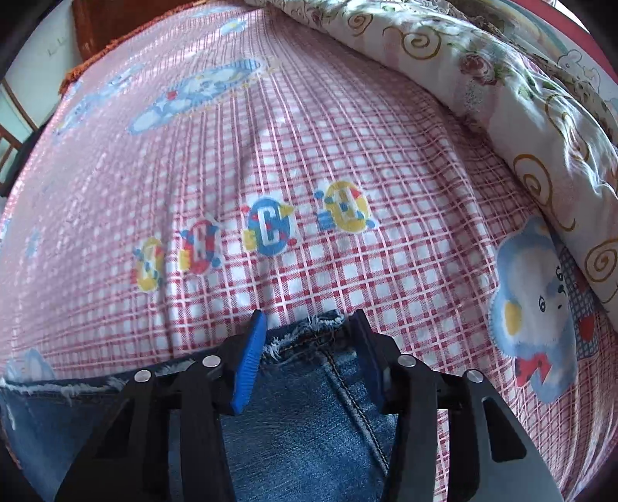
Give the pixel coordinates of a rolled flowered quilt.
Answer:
(502, 96)

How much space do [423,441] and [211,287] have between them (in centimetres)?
12.7

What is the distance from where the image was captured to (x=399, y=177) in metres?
0.156

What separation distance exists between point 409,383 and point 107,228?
0.234 m

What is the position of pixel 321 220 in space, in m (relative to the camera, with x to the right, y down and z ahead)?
(0.007, -0.023, 0.144)

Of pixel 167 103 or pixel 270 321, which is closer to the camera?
pixel 270 321

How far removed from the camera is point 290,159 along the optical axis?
16.3cm

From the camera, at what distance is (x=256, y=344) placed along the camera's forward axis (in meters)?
0.095

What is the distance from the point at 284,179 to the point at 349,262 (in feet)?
0.237

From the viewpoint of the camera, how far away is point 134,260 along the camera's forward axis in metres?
0.139

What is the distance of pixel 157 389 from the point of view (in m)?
0.061

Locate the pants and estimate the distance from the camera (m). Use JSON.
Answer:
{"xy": [309, 424], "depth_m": 0.097}

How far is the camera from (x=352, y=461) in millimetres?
90

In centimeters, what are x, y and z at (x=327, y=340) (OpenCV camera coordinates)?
(0.9, 4.1, 11.4)

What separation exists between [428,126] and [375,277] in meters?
0.162

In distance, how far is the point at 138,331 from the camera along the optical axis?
12.0cm

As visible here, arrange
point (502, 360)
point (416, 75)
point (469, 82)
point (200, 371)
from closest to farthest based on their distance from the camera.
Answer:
point (200, 371), point (502, 360), point (469, 82), point (416, 75)

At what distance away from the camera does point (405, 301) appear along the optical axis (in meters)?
0.124

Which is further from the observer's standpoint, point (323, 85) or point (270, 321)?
point (323, 85)
